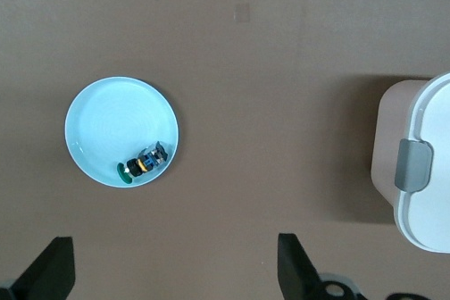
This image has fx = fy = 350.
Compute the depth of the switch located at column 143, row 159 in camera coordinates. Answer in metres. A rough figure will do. 0.55 m.
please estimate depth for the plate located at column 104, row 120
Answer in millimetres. 572 mm.
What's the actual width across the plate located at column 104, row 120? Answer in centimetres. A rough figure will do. 19 cm.
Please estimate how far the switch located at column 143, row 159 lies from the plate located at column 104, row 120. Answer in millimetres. 93 mm.
